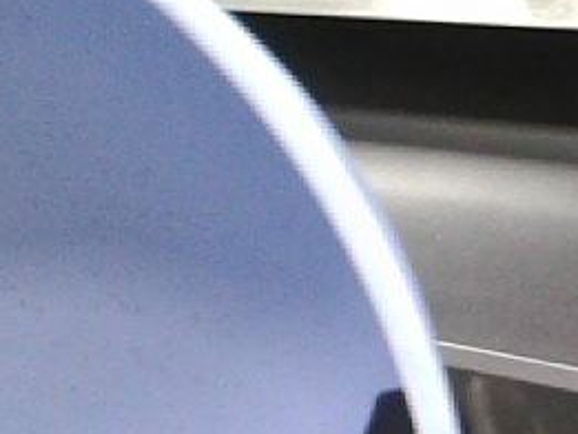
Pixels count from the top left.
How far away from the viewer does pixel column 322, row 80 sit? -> Approx. 16.9 inches.
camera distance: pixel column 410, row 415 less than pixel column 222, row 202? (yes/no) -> Yes.
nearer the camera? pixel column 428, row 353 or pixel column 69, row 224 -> Pixel column 428, row 353.
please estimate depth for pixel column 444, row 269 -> Approx. 14.4 inches.
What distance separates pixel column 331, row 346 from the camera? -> Approx. 5.3 inches.
